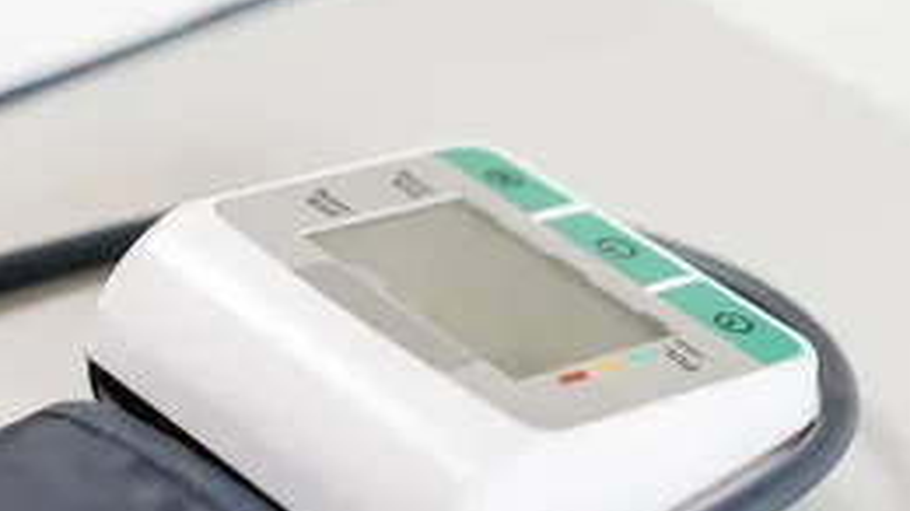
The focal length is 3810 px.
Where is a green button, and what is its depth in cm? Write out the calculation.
Position in the image: (733, 320)
Opposite edges: (673, 288), (796, 355)
Apparent size = sqrt((796 - 673)^2 + (355 - 288)^2) = 140 px
Actual size: about 2.4 cm
Depth = focal length * actual size / apparent size = 3810 * 2.4 / 140 = 65.3 cm
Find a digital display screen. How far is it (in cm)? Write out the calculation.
Position in the image: (488, 288)
Opposite edges: (313, 232), (656, 341)
Apparent size = sqrt((656 - 313)^2 + (341 - 232)^2) = 360 px
Actual size: about 6.3 cm
Depth = focal length * actual size / apparent size = 3810 * 6.3 / 360 = 66.7 cm
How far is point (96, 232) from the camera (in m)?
0.718
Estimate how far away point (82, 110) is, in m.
0.770
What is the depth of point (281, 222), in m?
0.669
